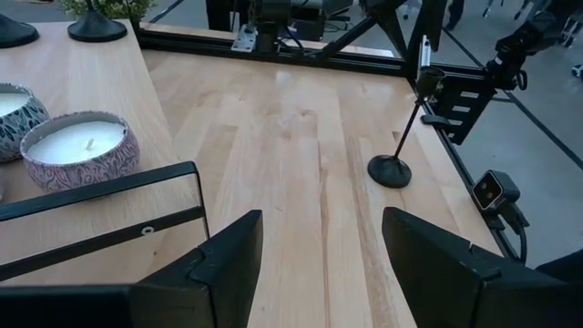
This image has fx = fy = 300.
Q: Would you say my fingertips are to the right of the patterned cup near (23,112)? Answer in JSON.
A: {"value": true}
Q: In the camera image, is the patterned cup near (23,112) up or down from the speckled cup near (56,177)? Answer in JSON.
A: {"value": "up"}
Q: If we moved the patterned candle jar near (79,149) instead of the camera, which way sideways would it need to go to be horizontally centred in the photo? Answer in JSON.
A: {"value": "right"}
Q: Hey, is the speckled cup near (56,177) off to the left of your fingertips? Answer in JSON.
A: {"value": true}
